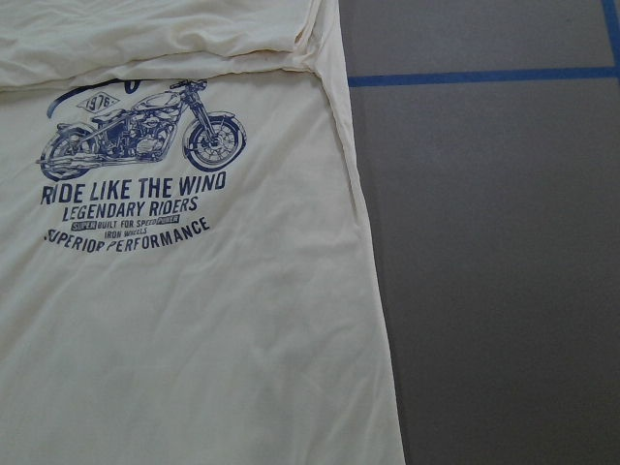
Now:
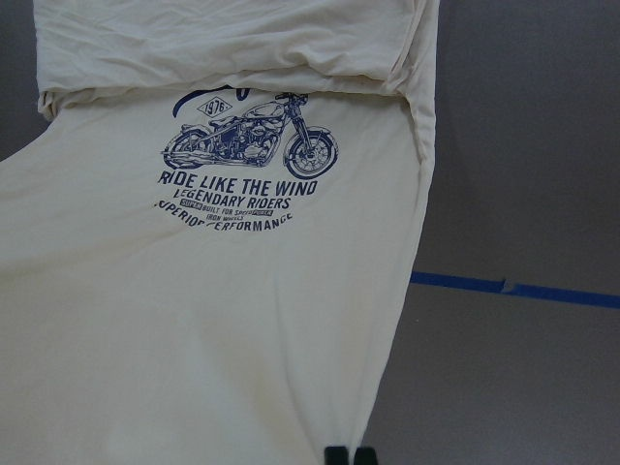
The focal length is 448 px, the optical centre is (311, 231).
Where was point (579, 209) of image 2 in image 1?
out of view
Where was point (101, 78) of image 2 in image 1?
out of view
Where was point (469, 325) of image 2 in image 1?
out of view
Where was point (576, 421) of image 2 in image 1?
out of view
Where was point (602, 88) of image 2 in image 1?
[573, 369]
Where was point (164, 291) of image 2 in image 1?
out of view
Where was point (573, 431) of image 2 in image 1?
out of view
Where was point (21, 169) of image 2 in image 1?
out of view
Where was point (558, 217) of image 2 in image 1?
out of view
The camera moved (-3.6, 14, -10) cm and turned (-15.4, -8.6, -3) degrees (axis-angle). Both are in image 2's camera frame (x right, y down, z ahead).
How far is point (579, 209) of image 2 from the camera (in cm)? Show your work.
In image 1: out of view, so can't triangulate
Depth ≈ 36.5 cm
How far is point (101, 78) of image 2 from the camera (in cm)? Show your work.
In image 1: out of view, so can't triangulate
Depth ≈ 47.3 cm
